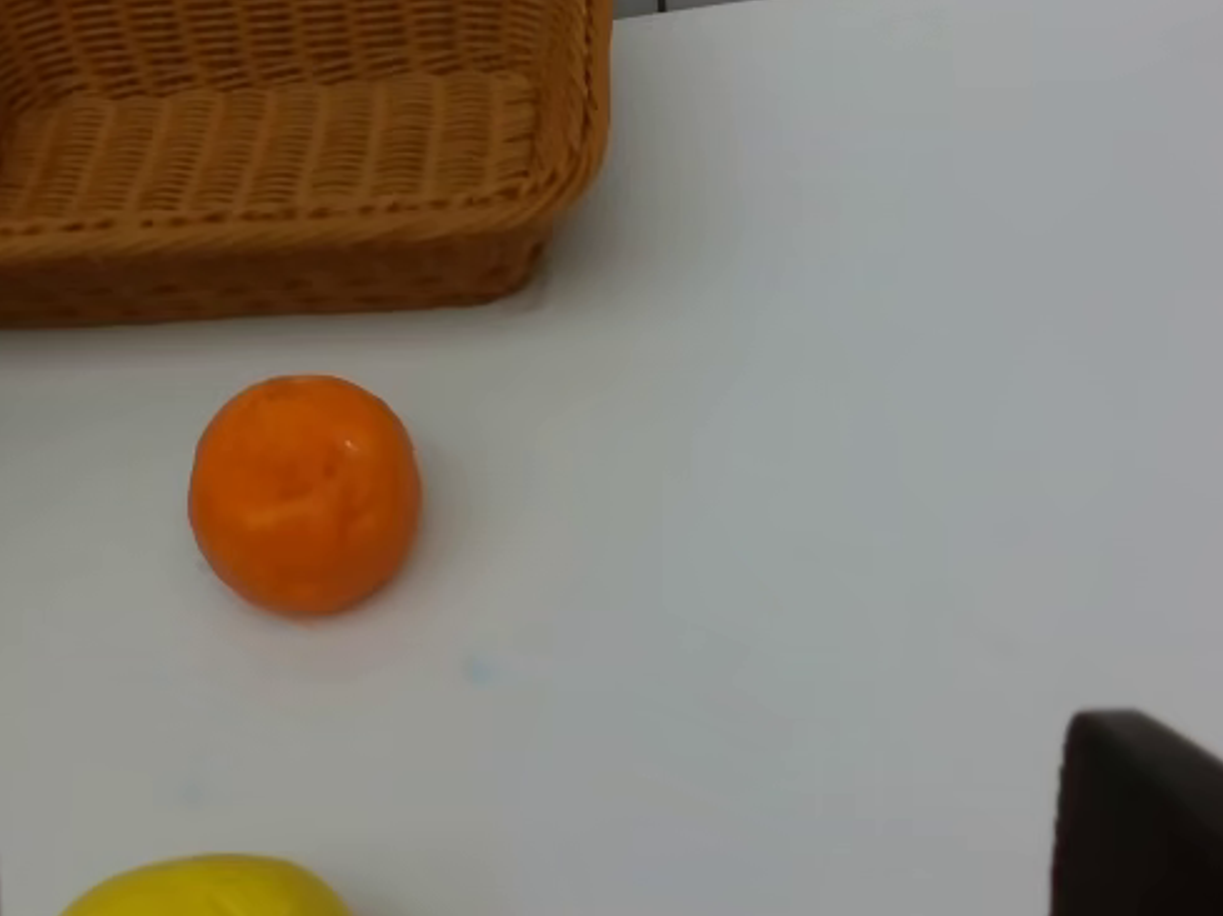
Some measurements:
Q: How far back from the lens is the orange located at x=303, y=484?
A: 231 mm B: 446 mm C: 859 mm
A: B
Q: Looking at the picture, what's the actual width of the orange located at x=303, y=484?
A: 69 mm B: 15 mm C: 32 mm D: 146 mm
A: A
